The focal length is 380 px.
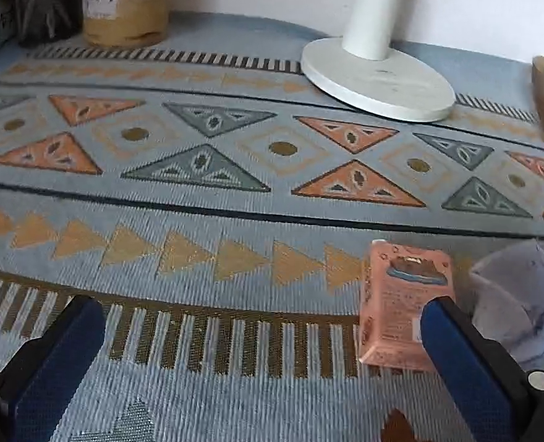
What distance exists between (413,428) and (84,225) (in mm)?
168

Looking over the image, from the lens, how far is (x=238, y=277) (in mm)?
163

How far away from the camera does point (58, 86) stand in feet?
0.837

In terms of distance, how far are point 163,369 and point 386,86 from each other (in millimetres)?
268

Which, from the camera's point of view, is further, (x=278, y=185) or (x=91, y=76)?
(x=91, y=76)

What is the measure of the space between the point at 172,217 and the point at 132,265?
0.111 ft

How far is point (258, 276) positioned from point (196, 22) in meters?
0.322

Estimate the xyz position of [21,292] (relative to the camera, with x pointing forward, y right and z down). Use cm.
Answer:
(13.6, -10.6, 3.3)

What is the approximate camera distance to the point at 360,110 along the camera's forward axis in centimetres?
28.3

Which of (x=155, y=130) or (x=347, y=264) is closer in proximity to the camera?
(x=347, y=264)

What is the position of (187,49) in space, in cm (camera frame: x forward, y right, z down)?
(32.3, -7.8, -15.8)

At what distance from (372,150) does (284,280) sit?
12.6 centimetres

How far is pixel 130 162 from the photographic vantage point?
0.203m

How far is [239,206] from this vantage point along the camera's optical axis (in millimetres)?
192

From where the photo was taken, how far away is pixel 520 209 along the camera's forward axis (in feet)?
0.747

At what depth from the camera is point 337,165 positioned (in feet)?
0.751

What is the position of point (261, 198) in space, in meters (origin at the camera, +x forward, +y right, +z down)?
(0.199, -0.006, -0.012)

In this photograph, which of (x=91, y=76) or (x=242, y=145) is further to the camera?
(x=91, y=76)

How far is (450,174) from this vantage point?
0.242m

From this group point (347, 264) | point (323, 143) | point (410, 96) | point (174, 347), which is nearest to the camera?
point (174, 347)

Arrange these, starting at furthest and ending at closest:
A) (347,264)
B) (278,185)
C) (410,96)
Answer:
(410,96) → (278,185) → (347,264)

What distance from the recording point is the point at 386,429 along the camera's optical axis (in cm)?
12.2

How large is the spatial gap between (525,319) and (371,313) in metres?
0.069
